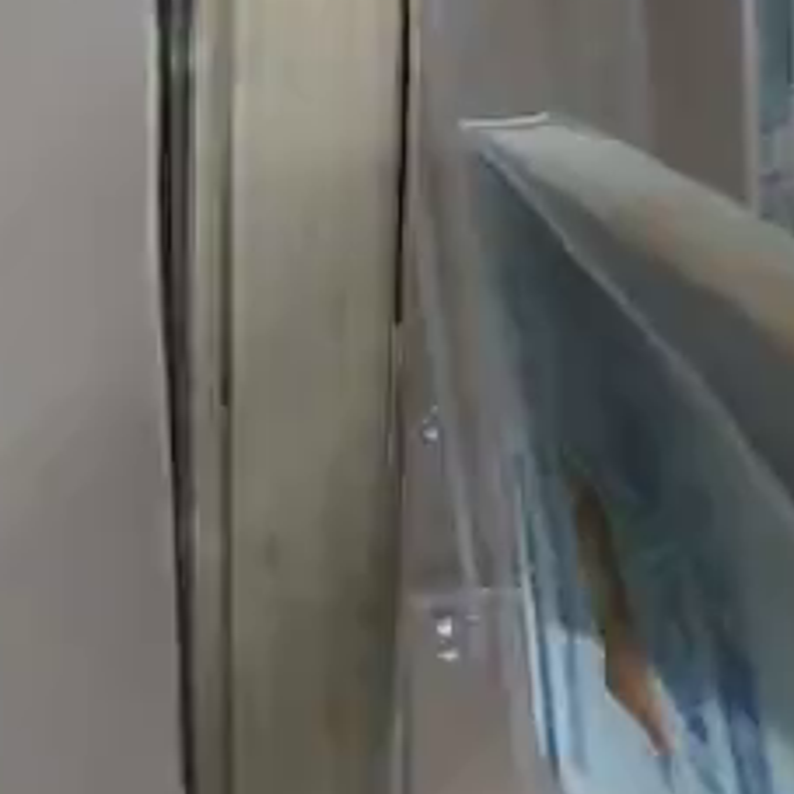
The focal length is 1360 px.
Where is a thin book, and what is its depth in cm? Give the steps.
Pixel: (288, 459)
Opposite edges: (174, 422), (394, 414)
Size in the image = sqrt((394 - 174)^2 + (422 - 414)^2) = 220 px
Actual size: about 1.4 cm
Depth = focal length * actual size / size in the image = 1360 * 1.4 / 220 = 8.7 cm
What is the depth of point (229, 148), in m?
0.081
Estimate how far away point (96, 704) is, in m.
0.464
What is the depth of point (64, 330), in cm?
40.7
